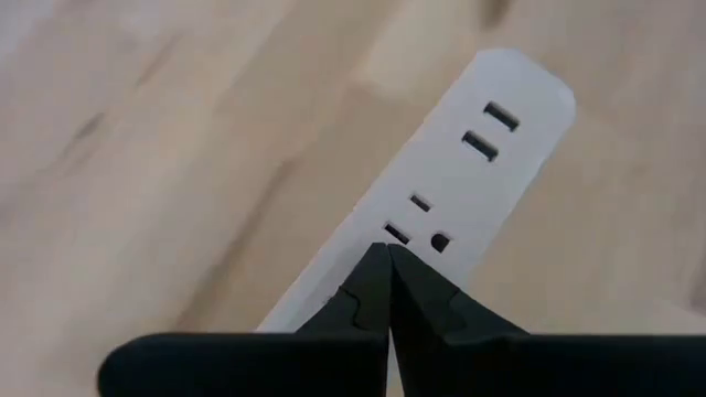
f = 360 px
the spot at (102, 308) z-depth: 127 millimetres
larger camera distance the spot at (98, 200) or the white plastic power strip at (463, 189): The spot at (98, 200)
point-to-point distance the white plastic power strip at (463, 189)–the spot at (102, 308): 132 millimetres
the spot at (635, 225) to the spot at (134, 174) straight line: 205 millimetres
